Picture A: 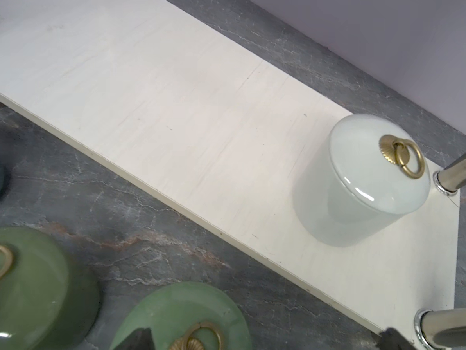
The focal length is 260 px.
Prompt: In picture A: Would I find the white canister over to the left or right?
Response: right

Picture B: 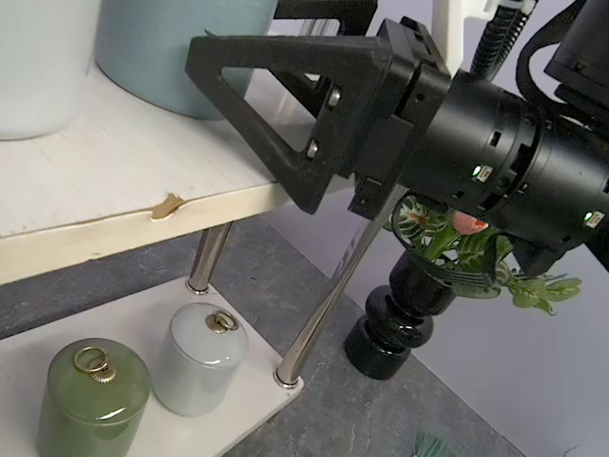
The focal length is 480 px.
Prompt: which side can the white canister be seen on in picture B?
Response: left

